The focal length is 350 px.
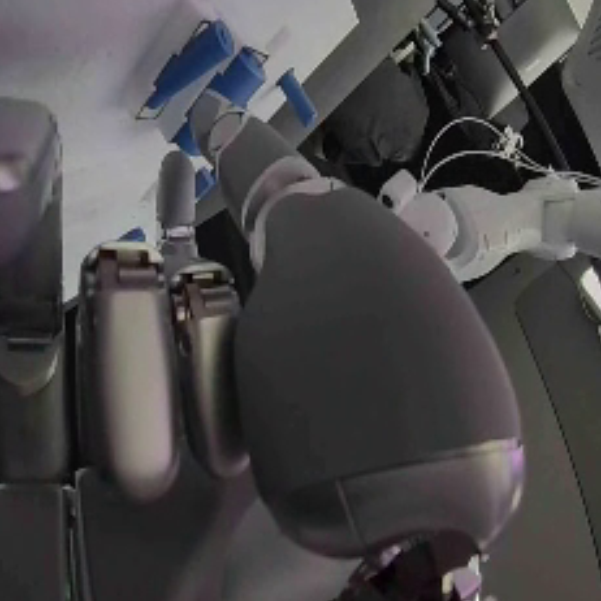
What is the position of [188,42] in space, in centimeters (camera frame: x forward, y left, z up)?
(12.7, 4.7, 8.8)

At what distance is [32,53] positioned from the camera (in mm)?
81

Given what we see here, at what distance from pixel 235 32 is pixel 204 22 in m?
0.056

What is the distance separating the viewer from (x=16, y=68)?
0.261 ft

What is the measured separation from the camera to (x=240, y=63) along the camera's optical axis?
0.522 feet

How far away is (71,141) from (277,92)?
0.713ft

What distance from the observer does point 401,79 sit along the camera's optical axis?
4.100 feet

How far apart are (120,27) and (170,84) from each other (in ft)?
0.110

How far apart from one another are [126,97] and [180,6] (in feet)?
0.154

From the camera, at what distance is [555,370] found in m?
2.404

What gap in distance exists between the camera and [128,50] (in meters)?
0.120

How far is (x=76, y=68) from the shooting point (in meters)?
0.104

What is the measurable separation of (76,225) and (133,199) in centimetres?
6.1

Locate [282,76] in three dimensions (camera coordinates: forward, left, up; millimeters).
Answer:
(270, 13, 151)

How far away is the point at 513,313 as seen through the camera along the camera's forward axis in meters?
2.794

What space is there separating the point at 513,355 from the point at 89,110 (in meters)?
3.155

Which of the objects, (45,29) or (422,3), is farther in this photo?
(422,3)

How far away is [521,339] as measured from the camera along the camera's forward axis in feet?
8.766

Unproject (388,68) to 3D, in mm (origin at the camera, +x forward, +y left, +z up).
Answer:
(1238, -370, 715)
